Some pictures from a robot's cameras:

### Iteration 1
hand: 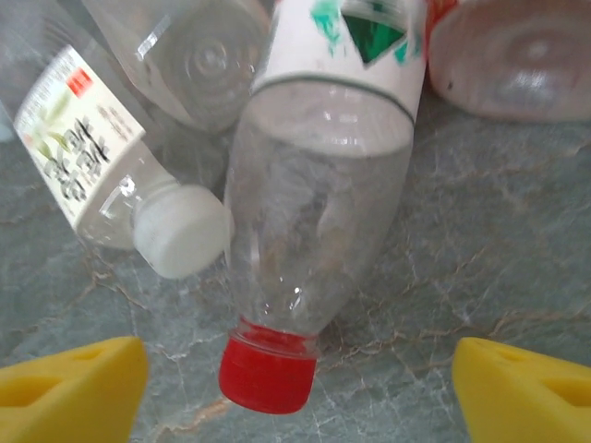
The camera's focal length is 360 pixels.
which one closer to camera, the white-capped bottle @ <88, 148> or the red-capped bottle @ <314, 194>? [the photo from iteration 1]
the red-capped bottle

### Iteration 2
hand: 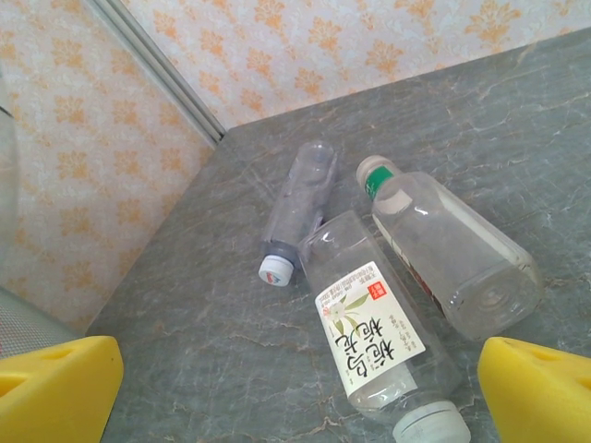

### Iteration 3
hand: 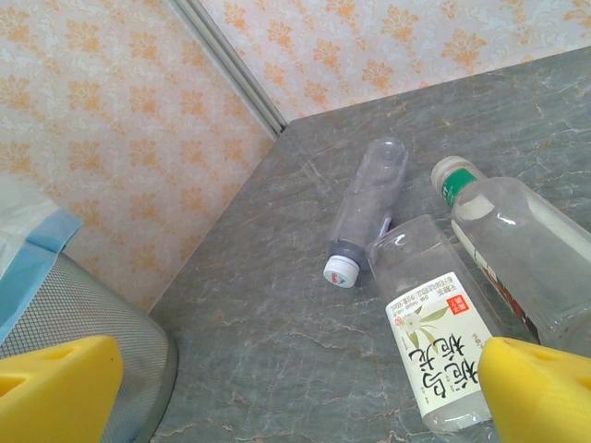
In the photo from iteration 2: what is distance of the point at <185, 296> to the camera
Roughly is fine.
465 millimeters

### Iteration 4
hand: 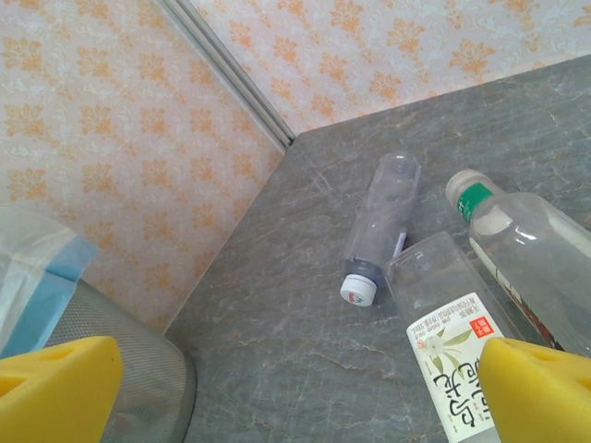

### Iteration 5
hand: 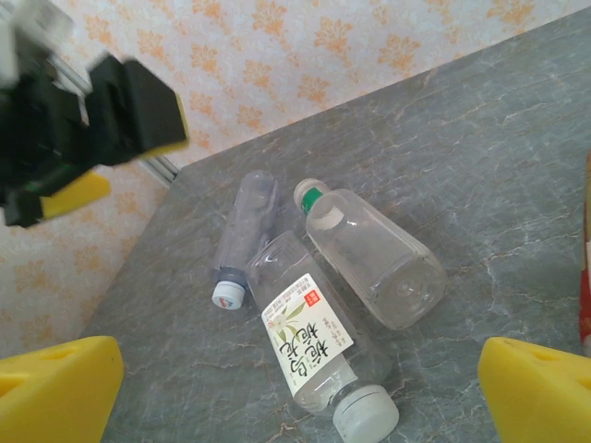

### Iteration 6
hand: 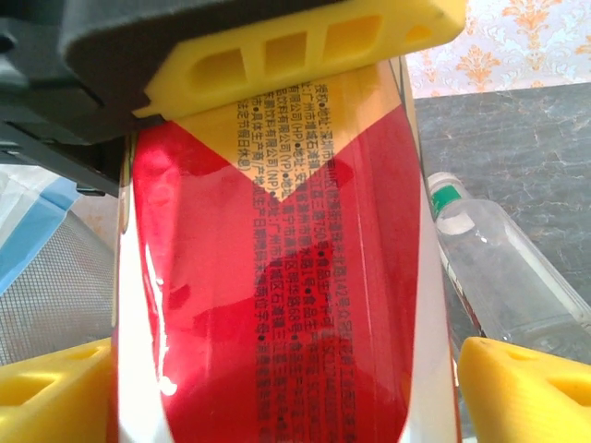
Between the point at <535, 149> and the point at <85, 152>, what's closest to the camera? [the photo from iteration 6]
the point at <85, 152>
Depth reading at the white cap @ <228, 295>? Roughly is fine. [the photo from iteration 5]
371 millimeters
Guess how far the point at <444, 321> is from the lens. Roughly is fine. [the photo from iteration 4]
250 millimeters
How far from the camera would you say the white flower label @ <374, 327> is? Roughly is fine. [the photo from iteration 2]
241 millimeters
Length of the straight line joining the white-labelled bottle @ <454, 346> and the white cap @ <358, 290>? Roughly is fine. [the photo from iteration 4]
110 millimeters
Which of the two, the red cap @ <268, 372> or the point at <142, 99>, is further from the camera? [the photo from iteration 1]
the point at <142, 99>
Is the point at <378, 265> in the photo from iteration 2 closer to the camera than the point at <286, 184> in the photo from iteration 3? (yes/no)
yes
